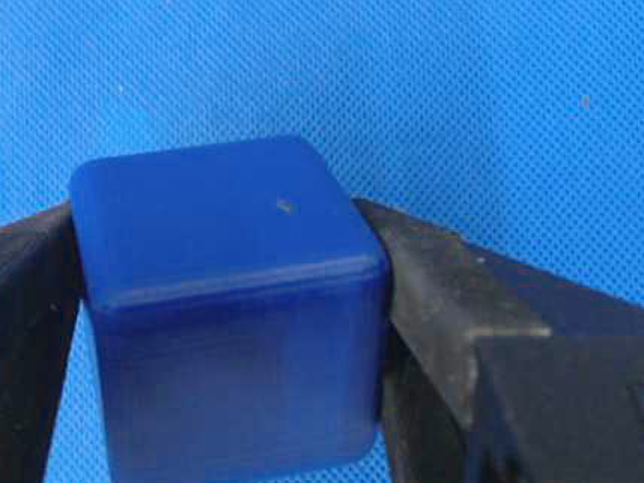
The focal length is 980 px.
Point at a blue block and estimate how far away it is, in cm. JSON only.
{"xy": [229, 316], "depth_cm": 11.7}
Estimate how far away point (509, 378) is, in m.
0.088
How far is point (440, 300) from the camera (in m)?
0.108
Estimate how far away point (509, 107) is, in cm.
20.3
